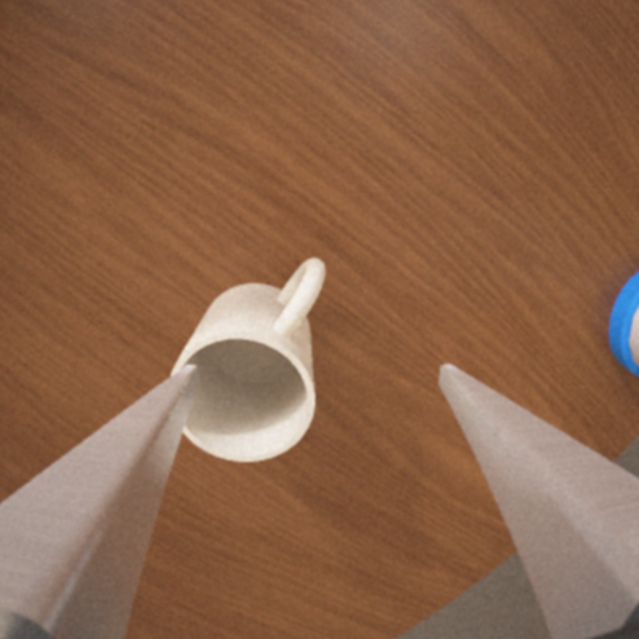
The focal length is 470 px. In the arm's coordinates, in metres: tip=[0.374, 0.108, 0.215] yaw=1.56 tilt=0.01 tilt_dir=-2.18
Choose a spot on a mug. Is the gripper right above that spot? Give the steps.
Mug: pixel (250, 374)
Where the gripper would land: (310, 281)
Gap right in the image ≈ -0.040 m
Gap up in the image ≈ -0.063 m
Image right, in the arm's axes = (cos(yaw), sin(yaw)) = (cos(1.56), sin(1.56)) = (0.011, 1.000)
Image up, in the arm's axes = (-sin(yaw), cos(yaw)) = (-1.000, 0.011)
Move = gap right · image right + gap up · image up = -0.040 · (0.011, 1.000) + (-0.063) · (-1.000, 0.011) = (0.063, -0.041) m
New position = tip + move = (0.374, 0.108) + (0.063, -0.041) = (0.437, 0.067) m
Distance to move = √(0.063² + (-0.041)²) = 0.075 m
Lined up (within 0.02 m)? 0.075 ≥ 0.02, so no
